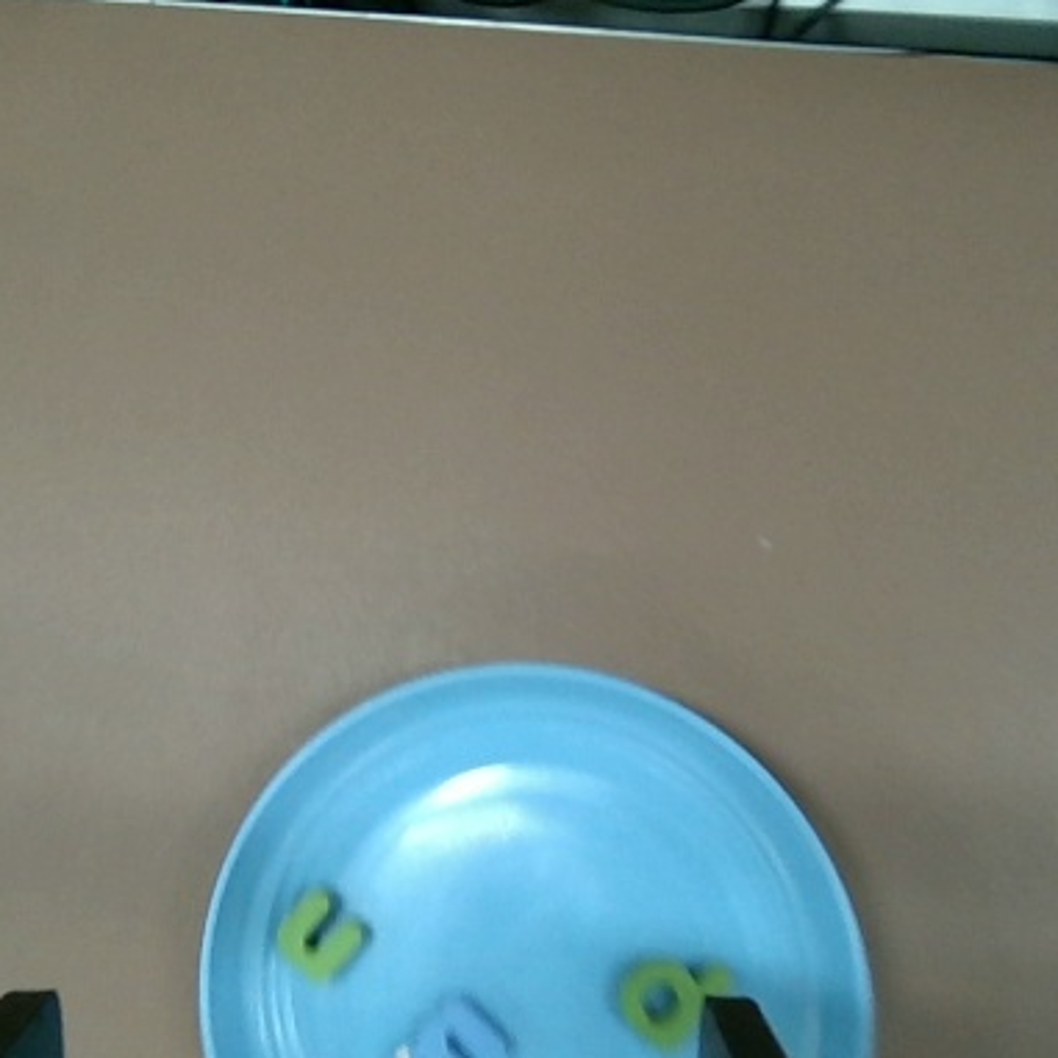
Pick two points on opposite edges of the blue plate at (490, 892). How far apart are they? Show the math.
Physical size ≈ 19.6 cm
Edges: (201, 984), (867, 984)
Apparent size = 867 − 201 = 666 px
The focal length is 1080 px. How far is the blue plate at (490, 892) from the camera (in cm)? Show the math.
Distance = focal length × physical size / apparent size = 1080 × 19.6 / 666 = 31.8 cm
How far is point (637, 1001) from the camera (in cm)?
32.5
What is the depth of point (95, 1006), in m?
0.363
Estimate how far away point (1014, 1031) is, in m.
0.314
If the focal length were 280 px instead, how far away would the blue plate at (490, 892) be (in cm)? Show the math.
Distance = focal length × physical size / apparent size = 280 × 19.6 / 666 = 8.2 cm
